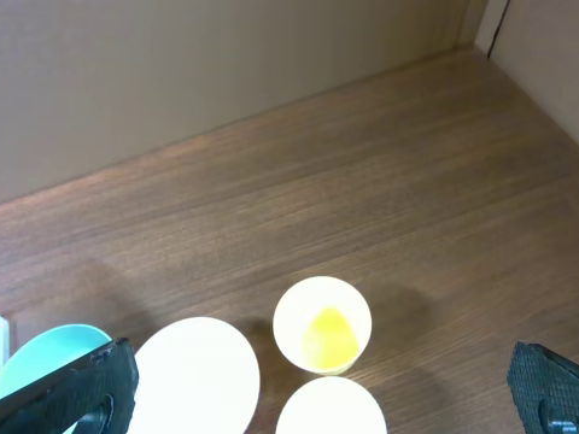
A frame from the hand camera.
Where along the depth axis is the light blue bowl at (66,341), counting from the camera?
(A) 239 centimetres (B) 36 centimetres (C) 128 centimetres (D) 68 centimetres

B

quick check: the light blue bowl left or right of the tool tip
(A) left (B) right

A

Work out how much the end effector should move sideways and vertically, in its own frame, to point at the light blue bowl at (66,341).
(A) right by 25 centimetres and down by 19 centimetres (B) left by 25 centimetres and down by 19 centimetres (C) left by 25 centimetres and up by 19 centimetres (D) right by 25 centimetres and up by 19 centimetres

B

